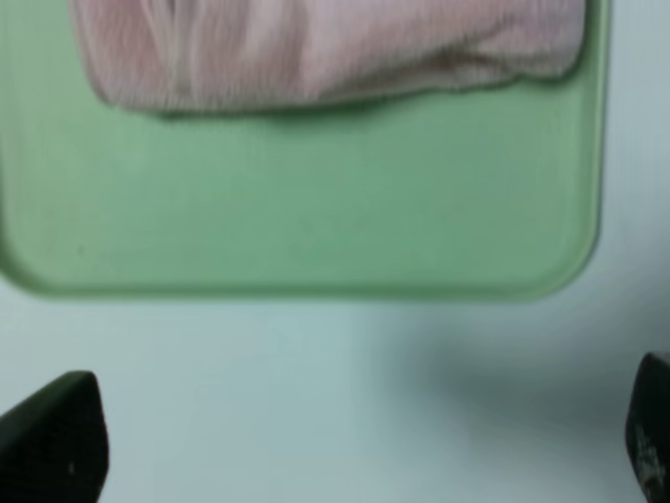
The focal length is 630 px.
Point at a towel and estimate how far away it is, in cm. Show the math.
Location: (326, 53)
Edge pixels: (82, 56), (577, 56)
Size in pixels = 577 - 82 = 495 px
True size ~ 20.0 cm
Distance = focal length * true size / size in pixels = 630 * 20.0 / 495 = 25.5 cm
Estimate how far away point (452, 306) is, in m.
0.284
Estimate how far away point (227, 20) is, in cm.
25.1
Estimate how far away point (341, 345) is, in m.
0.293
